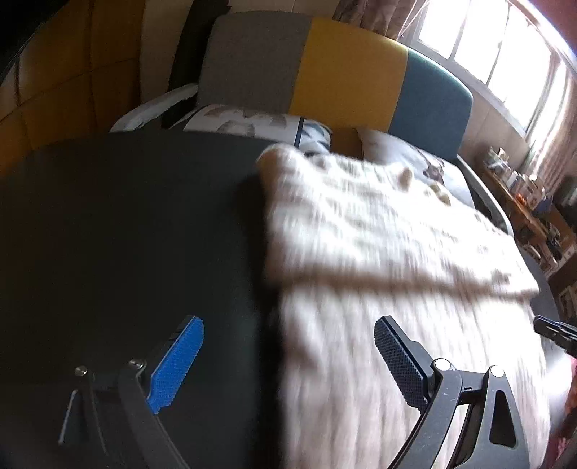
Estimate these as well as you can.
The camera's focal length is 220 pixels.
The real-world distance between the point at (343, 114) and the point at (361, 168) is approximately 59.2 centimeters.
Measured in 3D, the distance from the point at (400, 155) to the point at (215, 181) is 62.3 centimeters.
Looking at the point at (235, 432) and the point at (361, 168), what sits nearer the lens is the point at (235, 432).
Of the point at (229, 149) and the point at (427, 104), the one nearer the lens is the point at (229, 149).
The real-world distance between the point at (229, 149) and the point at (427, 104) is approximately 82.7 centimeters.
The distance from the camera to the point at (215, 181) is 22.5 centimeters.
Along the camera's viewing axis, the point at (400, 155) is 59.5 centimeters out.
